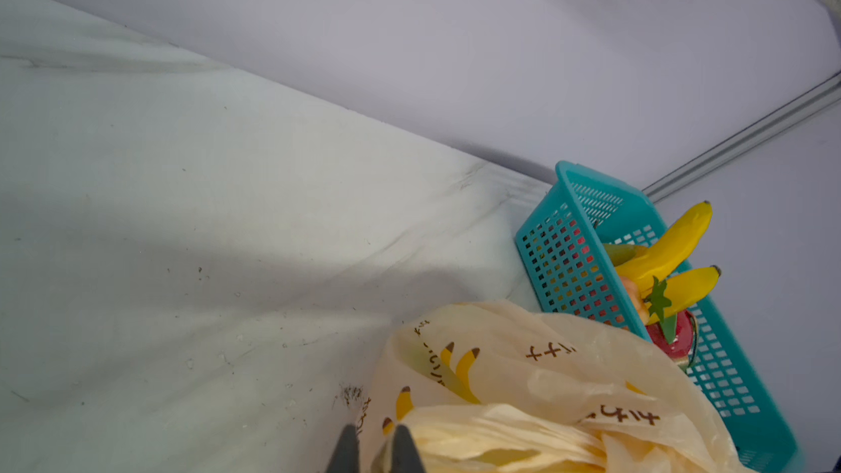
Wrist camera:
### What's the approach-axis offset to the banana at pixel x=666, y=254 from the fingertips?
276 millimeters

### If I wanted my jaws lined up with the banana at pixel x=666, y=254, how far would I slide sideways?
Right by 329 millimeters

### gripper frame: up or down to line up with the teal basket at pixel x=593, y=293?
Down

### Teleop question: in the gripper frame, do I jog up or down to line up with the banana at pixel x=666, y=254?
Down

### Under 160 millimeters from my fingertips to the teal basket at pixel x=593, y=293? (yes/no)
No

